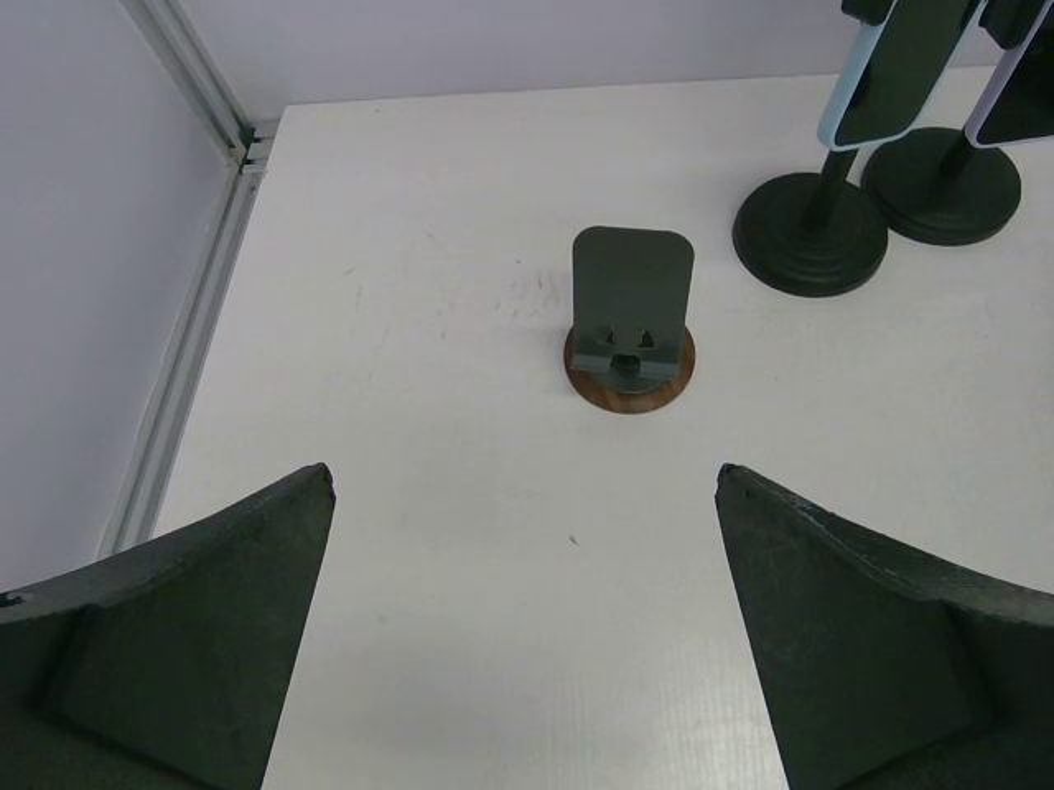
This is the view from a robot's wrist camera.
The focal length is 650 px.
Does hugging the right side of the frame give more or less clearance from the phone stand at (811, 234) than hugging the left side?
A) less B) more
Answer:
A
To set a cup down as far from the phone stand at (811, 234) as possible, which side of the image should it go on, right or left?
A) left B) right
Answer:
A
